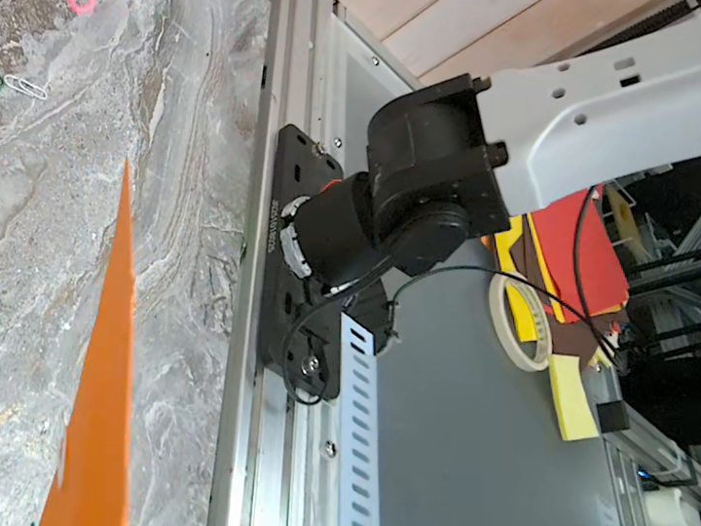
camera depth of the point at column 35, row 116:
12.9in
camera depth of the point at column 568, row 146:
15.6in
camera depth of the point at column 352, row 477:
17.7in
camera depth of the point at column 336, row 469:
17.3in
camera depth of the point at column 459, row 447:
22.4in
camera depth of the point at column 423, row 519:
19.6in
